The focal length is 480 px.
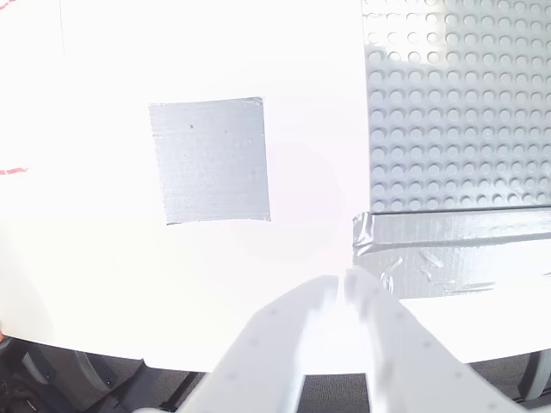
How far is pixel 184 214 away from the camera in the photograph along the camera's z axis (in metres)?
0.214

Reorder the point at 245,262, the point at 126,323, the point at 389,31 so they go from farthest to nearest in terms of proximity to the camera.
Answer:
the point at 126,323 → the point at 245,262 → the point at 389,31

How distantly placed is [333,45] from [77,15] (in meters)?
0.118

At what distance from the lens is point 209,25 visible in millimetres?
179

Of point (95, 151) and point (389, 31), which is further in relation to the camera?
point (95, 151)

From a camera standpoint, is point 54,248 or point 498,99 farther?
point 54,248

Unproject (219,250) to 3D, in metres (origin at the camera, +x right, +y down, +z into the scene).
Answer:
(-0.039, 0.029, 0.221)

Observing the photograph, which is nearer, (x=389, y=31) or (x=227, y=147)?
(x=389, y=31)

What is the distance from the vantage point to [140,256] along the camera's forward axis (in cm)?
22.5

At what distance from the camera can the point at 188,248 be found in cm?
22.1

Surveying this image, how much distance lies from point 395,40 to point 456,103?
3.7 centimetres

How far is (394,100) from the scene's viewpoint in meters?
0.187

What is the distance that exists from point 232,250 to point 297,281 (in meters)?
0.034

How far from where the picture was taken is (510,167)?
19.2 cm

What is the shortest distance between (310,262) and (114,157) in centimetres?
10.5

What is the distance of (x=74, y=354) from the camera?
1.191 ft

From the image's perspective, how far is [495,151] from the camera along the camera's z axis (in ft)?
0.623

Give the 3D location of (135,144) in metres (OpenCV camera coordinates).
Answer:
(-0.075, -0.020, 0.202)

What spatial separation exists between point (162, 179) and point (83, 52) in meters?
0.072

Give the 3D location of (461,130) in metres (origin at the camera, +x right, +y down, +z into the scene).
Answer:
(0.068, -0.025, 0.188)

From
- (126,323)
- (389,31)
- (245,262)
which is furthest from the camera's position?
(126,323)

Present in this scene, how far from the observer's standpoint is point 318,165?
201 mm

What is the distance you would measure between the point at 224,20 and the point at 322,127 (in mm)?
61
